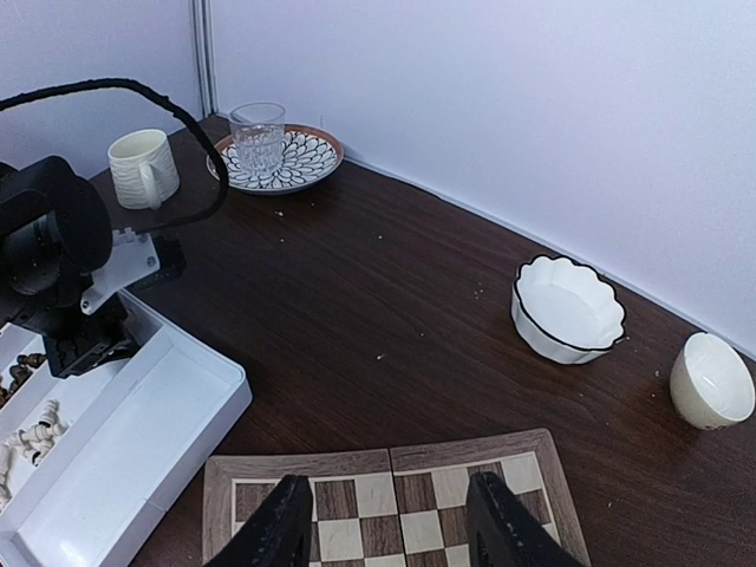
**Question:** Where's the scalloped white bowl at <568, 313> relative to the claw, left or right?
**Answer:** right

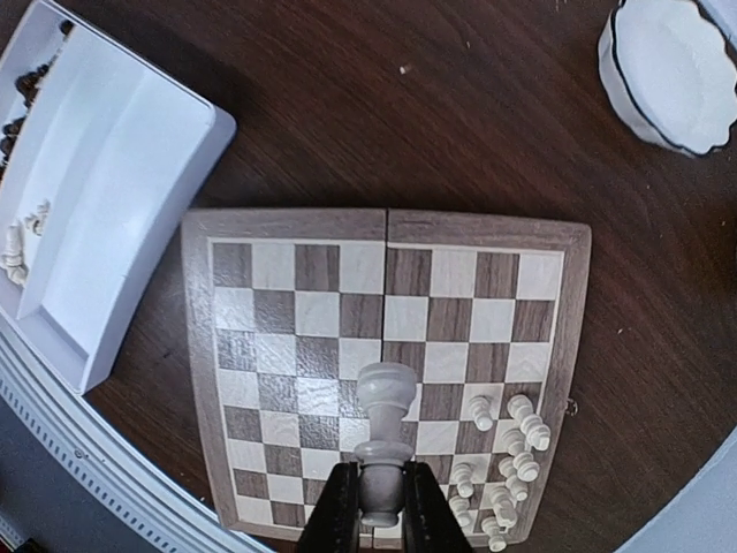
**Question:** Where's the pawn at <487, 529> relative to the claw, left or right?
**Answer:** right

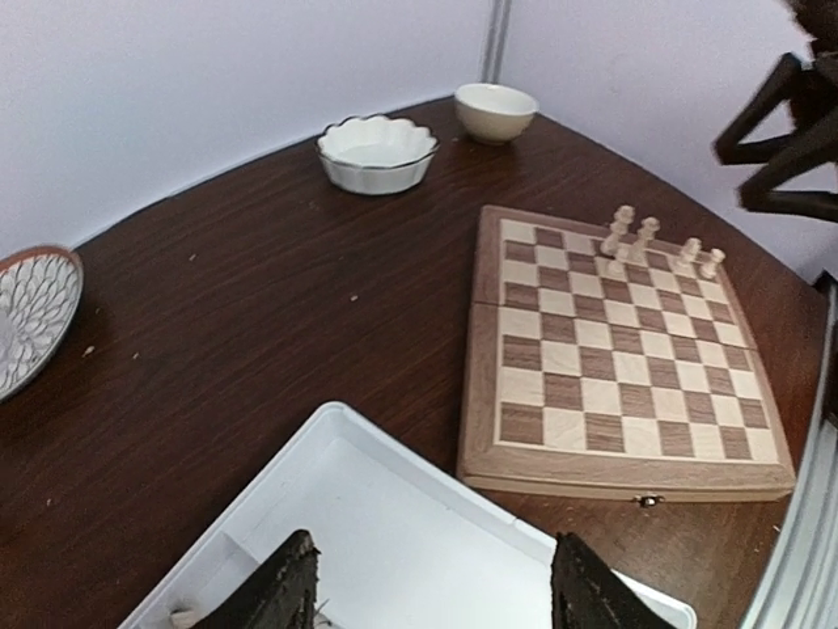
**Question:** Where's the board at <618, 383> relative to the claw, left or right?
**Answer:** right

